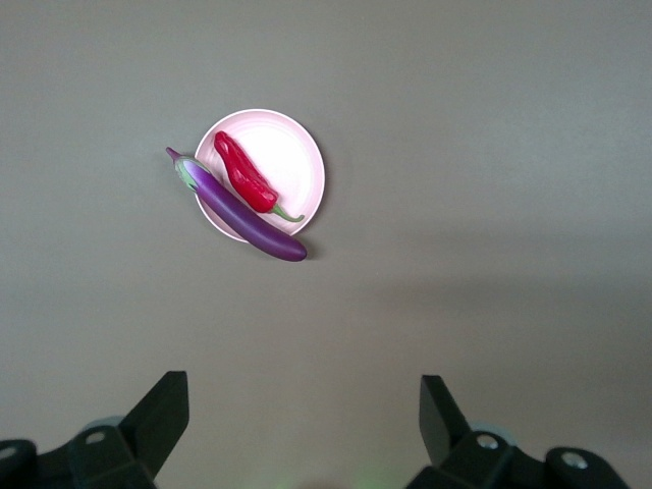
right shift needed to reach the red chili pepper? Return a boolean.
False
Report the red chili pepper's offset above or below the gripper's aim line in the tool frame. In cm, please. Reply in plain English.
About 12.0cm up.
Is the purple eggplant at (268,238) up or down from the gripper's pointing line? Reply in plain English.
Shift up.
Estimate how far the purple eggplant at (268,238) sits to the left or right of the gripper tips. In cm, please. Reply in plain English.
Looks like 7.7cm left.
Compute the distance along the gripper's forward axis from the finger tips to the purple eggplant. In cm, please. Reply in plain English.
Around 40.2cm forward.
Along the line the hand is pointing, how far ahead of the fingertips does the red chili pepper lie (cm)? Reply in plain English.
Roughly 41.7cm.
